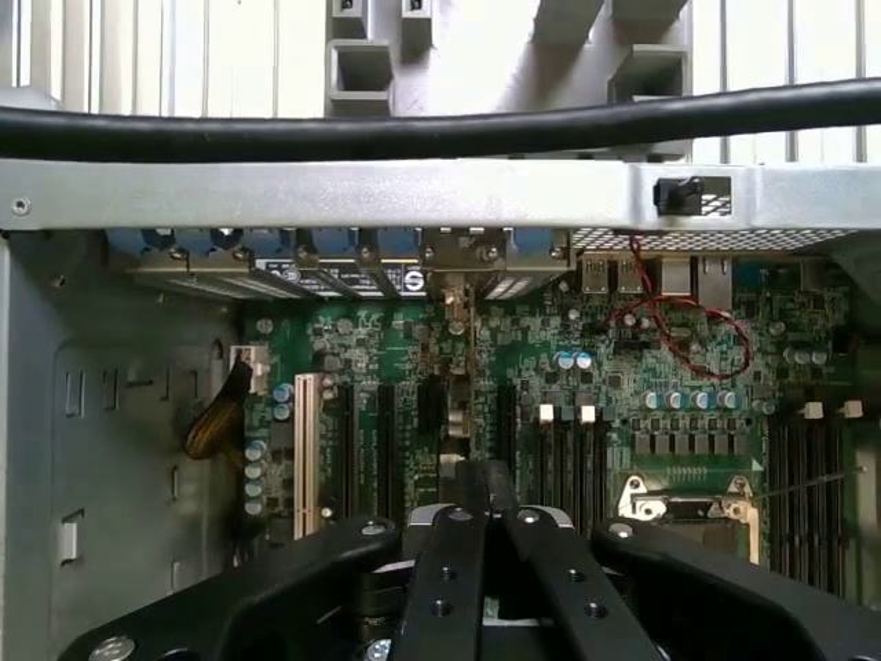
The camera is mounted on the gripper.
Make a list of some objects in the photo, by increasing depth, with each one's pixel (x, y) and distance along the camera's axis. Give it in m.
- brown cable bundle: [218, 430], 0.216 m
- red wire: [651, 300], 0.275 m
- black RAM slot: [347, 419], 0.277 m
- black RAM slot: [560, 433], 0.278 m
- black RAM slot: [581, 437], 0.278 m
- black RAM slot: [390, 482], 0.279 m
- black RAM slot: [544, 431], 0.279 m
- black RAM slot: [570, 493], 0.280 m
- black RAM slot: [598, 478], 0.280 m
- black RAM slot: [505, 426], 0.280 m
- black RAM slot: [797, 463], 0.282 m
- black RAM slot: [816, 530], 0.282 m
- black RAM slot: [837, 541], 0.282 m
- black RAM slot: [779, 543], 0.282 m
- black RAM slot: [788, 526], 0.282 m
- black RAM slot: [829, 515], 0.282 m
- green computer motherboard: [366, 406], 0.283 m

